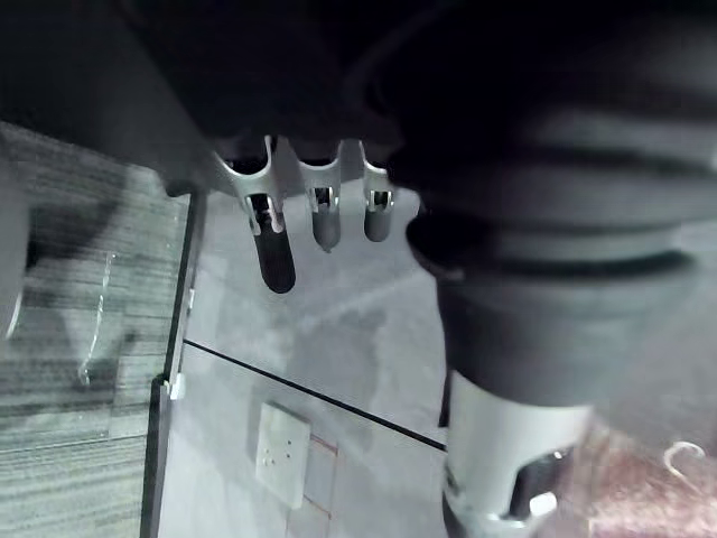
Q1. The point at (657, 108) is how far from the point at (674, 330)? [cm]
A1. Approximately 19.2 centimetres.

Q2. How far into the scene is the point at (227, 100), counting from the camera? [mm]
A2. Approximately 106 millimetres.

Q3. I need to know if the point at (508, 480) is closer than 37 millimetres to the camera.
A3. No.

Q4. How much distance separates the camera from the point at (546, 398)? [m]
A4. Approximately 0.073 metres.

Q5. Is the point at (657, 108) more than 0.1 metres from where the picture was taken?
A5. No.

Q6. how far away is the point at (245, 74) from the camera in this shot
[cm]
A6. Approximately 10.1 centimetres.

